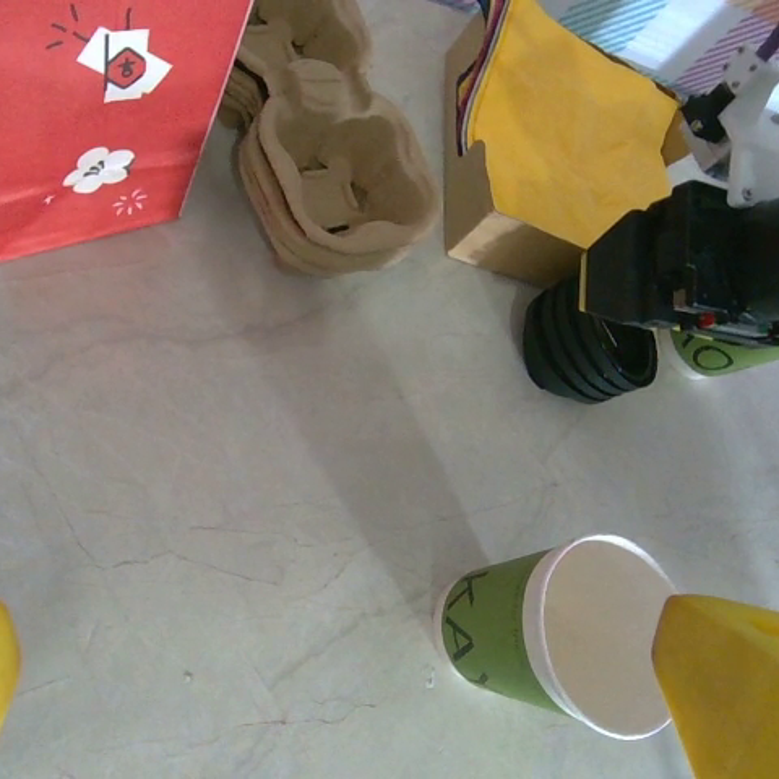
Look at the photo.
### Would pushing the cup @ (573,653) toward the gripper mean moving it leftward in the camera's view?
Yes.

### Which side of the cup @ (573,653) is its near side to the gripper, right or left, as the camera sees it?
Left.

### After mirroring the image left-to-right, is the bag @ (72,109) on the left or right side?
Right.

